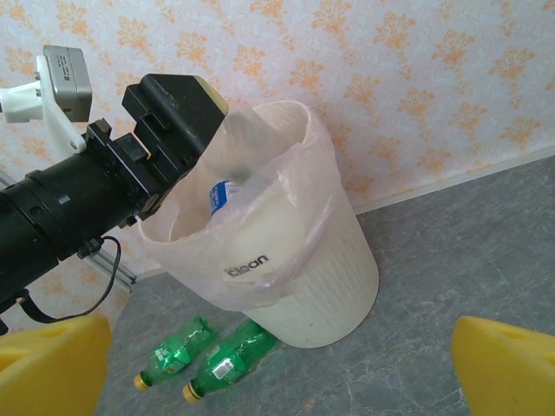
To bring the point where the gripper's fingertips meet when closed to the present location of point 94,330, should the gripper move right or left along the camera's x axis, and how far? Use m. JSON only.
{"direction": "left", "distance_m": 0.048}

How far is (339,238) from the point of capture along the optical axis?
42.6cm

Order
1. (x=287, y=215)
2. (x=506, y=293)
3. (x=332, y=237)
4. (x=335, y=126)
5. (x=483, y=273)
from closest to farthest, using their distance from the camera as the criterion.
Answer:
(x=287, y=215) → (x=332, y=237) → (x=506, y=293) → (x=483, y=273) → (x=335, y=126)

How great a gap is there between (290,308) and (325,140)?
0.22m

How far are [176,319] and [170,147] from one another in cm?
61.0

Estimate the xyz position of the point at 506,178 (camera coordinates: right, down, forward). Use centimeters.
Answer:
(37.8, -4.4, 56.5)

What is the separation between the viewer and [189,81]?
22.9 cm

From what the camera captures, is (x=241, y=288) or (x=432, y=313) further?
(x=432, y=313)

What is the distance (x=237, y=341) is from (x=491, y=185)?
0.50 m

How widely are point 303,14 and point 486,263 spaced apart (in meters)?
0.45

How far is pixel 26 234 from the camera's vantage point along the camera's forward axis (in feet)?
0.64

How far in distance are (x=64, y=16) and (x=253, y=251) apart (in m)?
0.49

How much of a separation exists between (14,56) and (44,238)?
22.15 inches

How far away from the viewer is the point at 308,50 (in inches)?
20.66

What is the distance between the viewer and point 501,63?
0.51 metres

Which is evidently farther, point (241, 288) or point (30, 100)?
point (241, 288)

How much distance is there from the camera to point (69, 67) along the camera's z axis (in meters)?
0.24

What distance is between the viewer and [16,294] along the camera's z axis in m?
0.20

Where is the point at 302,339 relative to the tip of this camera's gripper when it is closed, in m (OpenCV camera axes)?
(0.031, 0.165, 0.410)

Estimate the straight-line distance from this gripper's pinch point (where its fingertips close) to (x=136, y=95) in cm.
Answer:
18.0

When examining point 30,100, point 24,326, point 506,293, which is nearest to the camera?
point 30,100

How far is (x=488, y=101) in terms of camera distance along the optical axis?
1.800 feet

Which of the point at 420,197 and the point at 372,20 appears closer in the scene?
the point at 372,20

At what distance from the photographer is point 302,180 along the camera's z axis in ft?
1.05

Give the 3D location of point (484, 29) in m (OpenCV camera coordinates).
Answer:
(0.291, -0.252, 0.481)

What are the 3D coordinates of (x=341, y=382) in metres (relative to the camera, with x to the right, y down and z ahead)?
(0.084, 0.247, 0.468)

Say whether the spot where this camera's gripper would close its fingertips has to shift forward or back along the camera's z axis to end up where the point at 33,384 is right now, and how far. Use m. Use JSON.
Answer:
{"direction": "back", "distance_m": 0.028}
